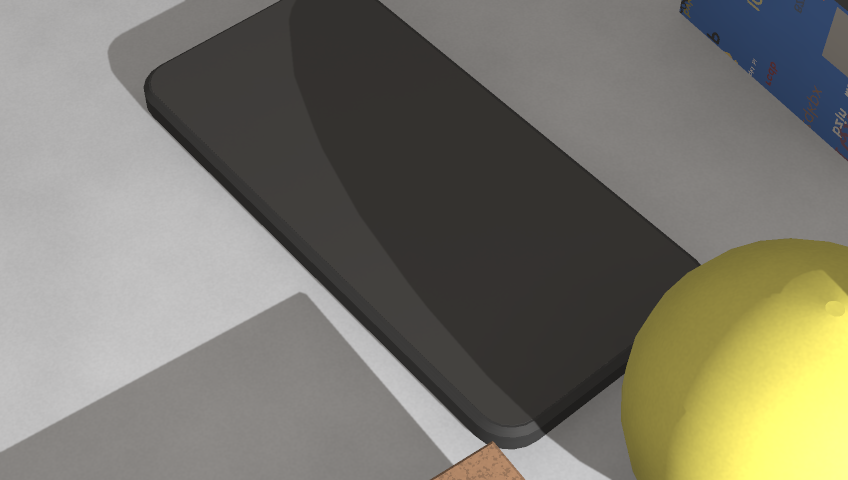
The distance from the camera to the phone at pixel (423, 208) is 0.342 m.
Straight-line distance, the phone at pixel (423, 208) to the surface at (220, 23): 0.092 m.
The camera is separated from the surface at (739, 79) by 0.382 m.
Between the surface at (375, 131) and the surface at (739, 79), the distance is 0.101 m.
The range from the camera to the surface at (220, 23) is 0.393 m.
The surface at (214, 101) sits 0.363 m from the camera.
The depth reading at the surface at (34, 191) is 0.354 m.
